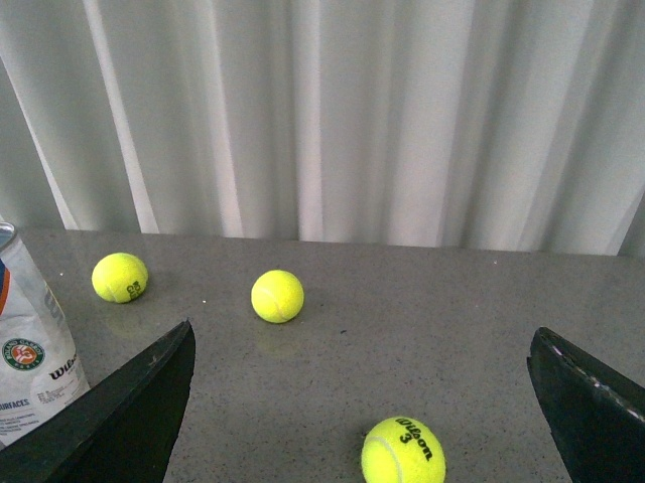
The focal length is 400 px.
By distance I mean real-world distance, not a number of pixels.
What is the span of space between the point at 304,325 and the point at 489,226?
39.2cm

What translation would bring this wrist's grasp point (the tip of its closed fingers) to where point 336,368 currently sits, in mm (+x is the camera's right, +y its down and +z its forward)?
(7, 118, 360)

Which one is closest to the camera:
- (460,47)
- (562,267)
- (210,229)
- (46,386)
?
(46,386)

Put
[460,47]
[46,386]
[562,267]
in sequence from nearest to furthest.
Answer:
1. [46,386]
2. [460,47]
3. [562,267]

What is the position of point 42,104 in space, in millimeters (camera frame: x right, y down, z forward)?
(-439, -223, 622)

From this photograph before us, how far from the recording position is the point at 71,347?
13.15 inches

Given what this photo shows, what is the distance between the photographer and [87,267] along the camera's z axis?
637 millimetres

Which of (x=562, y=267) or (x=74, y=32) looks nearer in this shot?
(x=74, y=32)

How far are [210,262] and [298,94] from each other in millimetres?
300

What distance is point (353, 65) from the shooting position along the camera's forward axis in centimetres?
57.7

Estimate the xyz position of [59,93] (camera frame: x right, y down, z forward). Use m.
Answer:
(-0.413, -0.241, 0.625)

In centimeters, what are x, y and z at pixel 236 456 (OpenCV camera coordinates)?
(-8.0, 19.4, 36.7)

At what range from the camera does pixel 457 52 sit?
55.2 cm

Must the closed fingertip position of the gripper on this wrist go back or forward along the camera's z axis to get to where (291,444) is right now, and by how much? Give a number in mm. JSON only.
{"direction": "forward", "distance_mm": 278}

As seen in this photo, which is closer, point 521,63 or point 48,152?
point 521,63

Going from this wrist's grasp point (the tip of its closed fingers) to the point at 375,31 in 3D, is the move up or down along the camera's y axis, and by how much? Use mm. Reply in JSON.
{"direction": "up", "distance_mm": 324}

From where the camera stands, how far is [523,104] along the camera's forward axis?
0.60 m

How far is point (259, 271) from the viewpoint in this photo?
0.63 metres

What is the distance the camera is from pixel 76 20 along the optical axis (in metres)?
0.57

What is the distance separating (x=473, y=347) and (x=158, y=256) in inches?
19.86

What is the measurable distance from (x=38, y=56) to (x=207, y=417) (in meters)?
0.58

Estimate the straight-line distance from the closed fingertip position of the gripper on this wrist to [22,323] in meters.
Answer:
0.30

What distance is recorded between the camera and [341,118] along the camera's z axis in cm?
61.5

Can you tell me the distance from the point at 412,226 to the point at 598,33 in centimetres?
37.5

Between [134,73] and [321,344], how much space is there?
0.48 m

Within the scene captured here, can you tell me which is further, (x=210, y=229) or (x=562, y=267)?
(x=210, y=229)

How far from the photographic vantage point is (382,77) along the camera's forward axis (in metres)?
0.59
